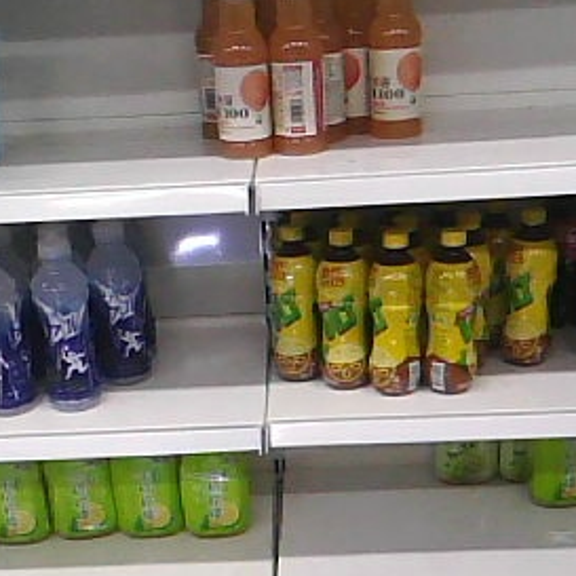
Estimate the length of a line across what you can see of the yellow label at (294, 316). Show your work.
Real size ≈ 13.1 cm
Endpoints: (291, 257), (296, 356)
Size in the image = sqrt((296 - 291)^2 + (356 - 257)^2) = 99 px
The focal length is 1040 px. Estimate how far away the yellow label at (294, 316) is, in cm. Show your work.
Distance = focal length * real size / size in the image = 1040 * 13.1 / 99 = 137.6 cm
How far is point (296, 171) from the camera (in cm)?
117.0
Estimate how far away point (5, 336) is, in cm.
130.1
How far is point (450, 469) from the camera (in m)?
1.60
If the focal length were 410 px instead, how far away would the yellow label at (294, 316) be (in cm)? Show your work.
Distance = focal length * real size / size in the image = 410 * 13.1 / 99 = 54.3 cm
